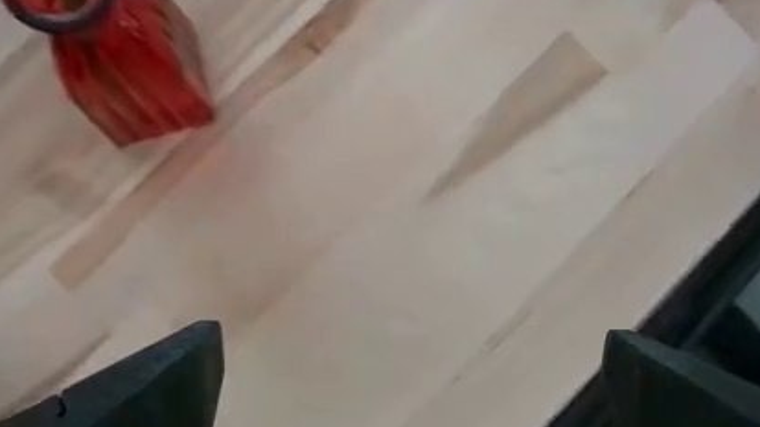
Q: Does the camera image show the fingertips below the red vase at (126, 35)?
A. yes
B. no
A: A
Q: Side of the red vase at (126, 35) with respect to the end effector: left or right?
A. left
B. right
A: A
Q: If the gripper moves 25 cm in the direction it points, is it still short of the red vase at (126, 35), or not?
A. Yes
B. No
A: B
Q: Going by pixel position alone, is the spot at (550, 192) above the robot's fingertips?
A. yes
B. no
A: A
